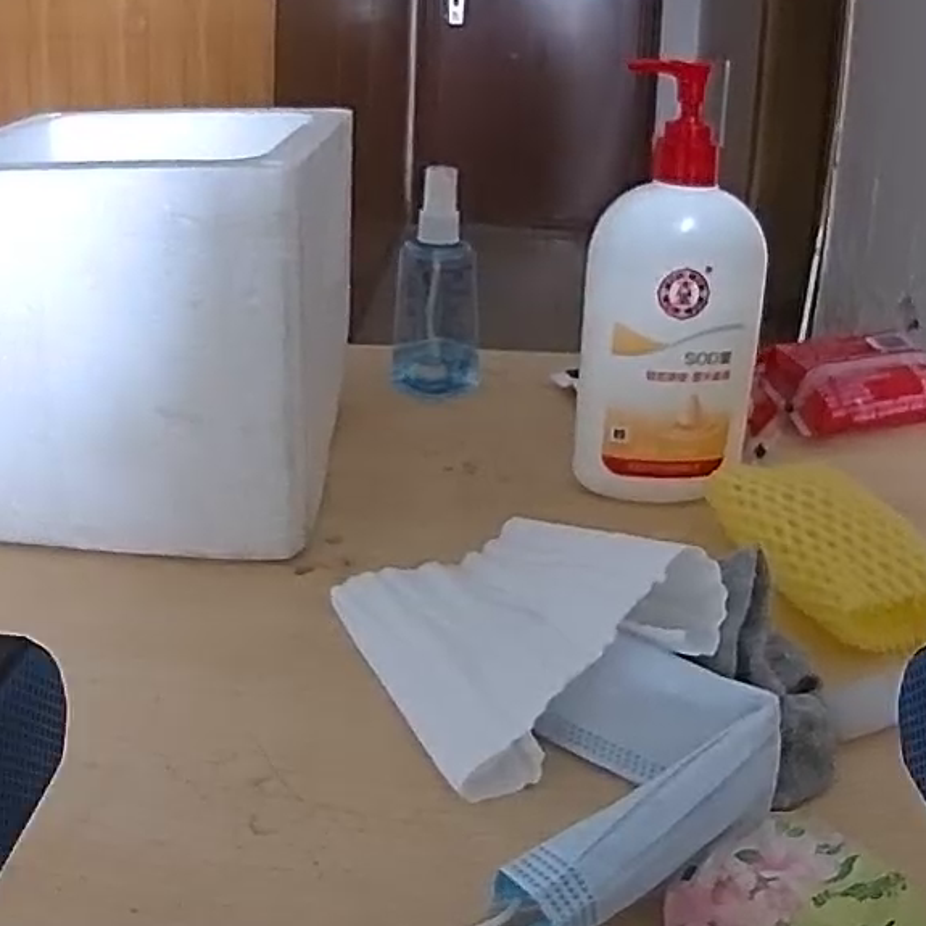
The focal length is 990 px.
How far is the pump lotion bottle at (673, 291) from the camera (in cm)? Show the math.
Actual span: about 19.6 cm
Opposite edges: (648, 501), (701, 61)
Apparent span = sqrt((701 - 648)^2 + (501 - 61)^2) = 443 px
Depth = focal length * actual span / apparent span = 990 * 19.6 / 443 = 43.8 cm
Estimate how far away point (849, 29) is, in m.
2.254
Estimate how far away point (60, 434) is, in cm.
36.6
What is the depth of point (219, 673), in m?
0.322
